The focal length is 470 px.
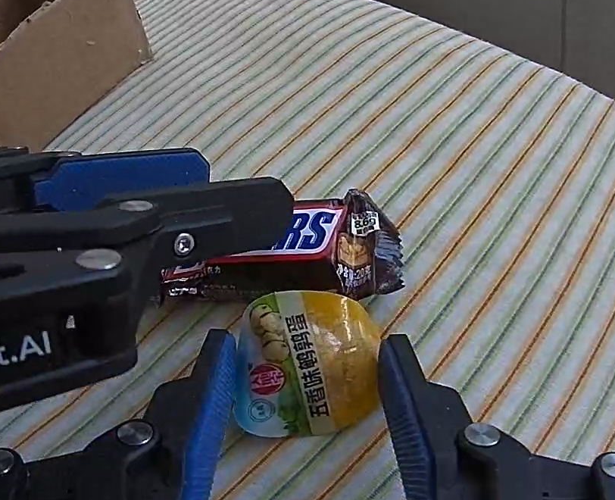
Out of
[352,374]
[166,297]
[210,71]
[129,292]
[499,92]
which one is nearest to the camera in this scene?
[129,292]

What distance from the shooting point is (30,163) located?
119 mm

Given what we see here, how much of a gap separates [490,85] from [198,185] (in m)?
0.139

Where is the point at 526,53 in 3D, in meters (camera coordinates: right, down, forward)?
(0.280, -0.246, 0.506)

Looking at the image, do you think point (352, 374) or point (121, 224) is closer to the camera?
point (121, 224)

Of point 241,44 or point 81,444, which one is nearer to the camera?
point 81,444

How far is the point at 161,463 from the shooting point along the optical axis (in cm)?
7.2

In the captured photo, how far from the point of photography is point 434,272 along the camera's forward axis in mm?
141

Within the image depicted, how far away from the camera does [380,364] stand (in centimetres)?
10.9

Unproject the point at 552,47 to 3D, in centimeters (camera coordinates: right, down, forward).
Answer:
(30.0, -24.2, 47.2)

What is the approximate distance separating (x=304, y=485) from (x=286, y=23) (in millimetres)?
217

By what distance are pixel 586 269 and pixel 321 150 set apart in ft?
0.346

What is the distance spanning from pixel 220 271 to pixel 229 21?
0.569ft

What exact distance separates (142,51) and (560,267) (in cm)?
22.4

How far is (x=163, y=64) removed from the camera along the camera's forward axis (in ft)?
0.745

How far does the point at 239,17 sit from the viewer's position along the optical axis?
0.241 m

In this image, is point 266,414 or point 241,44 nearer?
point 266,414

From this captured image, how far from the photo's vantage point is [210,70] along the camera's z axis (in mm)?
216

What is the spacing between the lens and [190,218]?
10.0 centimetres

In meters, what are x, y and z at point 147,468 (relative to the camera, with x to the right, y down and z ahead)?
(-0.027, 0.038, 0.070)

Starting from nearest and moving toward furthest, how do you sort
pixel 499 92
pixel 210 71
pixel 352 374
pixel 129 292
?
pixel 129 292 < pixel 352 374 < pixel 499 92 < pixel 210 71

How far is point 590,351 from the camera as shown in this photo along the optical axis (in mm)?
119

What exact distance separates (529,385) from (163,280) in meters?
0.113
